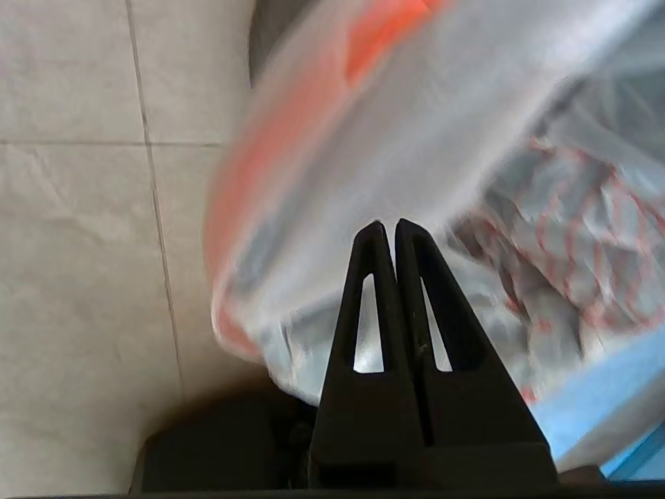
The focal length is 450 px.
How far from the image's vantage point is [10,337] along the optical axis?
1.640 feet

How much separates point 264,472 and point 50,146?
35.2cm

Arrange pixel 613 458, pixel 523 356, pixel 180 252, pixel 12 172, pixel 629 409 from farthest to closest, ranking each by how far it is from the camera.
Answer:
pixel 613 458, pixel 629 409, pixel 180 252, pixel 12 172, pixel 523 356

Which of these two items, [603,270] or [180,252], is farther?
[180,252]

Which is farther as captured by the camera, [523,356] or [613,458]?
[613,458]

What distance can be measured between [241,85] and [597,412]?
1.06 m

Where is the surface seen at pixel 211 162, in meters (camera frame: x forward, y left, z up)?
(0.431, 0.114, 0.082)

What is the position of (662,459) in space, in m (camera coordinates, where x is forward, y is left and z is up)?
(1.125, -0.868, -0.551)

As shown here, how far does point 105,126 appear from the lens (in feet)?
1.28

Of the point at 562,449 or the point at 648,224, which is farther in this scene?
the point at 562,449

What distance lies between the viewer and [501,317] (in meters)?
0.26

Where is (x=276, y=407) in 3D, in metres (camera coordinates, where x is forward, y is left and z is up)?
(0.581, 0.072, -0.204)

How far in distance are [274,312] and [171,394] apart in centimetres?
51.8

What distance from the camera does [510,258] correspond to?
10.85 inches

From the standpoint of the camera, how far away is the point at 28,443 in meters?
0.61

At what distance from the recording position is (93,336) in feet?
1.73

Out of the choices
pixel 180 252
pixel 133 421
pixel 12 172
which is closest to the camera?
pixel 12 172

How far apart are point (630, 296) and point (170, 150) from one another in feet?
1.23

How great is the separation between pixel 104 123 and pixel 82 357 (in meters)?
0.30

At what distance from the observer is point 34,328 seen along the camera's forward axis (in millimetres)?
500

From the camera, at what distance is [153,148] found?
1.346 feet

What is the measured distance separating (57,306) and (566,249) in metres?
0.49

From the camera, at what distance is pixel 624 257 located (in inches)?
8.84
